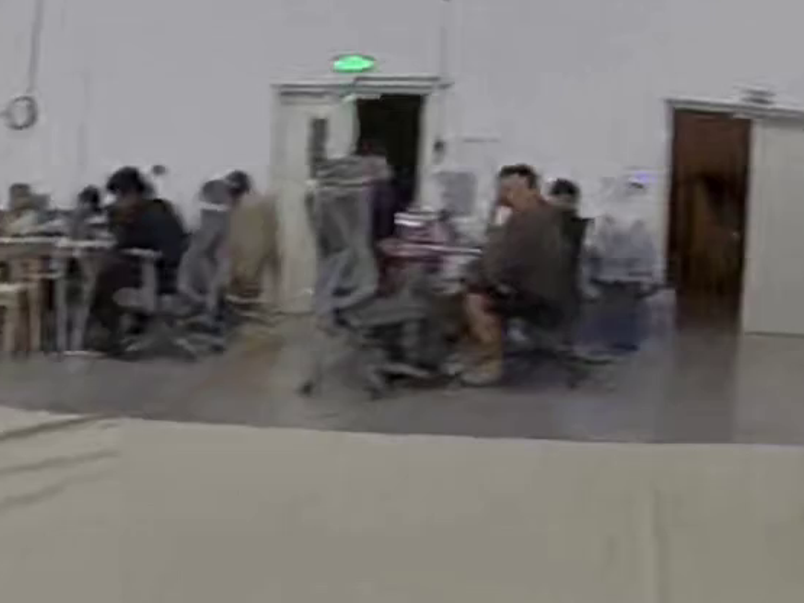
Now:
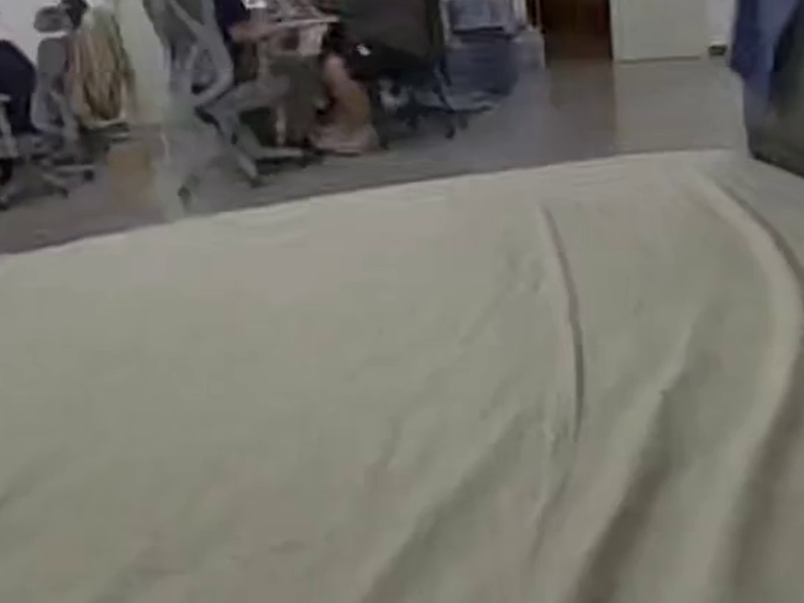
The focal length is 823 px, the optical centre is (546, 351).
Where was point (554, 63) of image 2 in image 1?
[683, 325]
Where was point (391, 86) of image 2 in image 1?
[523, 325]
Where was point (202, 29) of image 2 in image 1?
[354, 237]
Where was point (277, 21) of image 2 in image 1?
[425, 242]
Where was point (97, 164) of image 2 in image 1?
[228, 338]
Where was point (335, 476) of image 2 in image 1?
out of view
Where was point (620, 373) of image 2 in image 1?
out of view
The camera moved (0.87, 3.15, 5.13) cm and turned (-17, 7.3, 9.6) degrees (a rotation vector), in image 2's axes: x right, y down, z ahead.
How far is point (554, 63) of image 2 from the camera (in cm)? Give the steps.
Match in image 1: (683, 325)
Lens distortion: too large to triangulate
Depth ≈ 712.8 cm
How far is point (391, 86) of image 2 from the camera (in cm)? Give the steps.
Match in image 1: (523, 325)
Lens distortion: too large to triangulate
Depth ≈ 436.5 cm
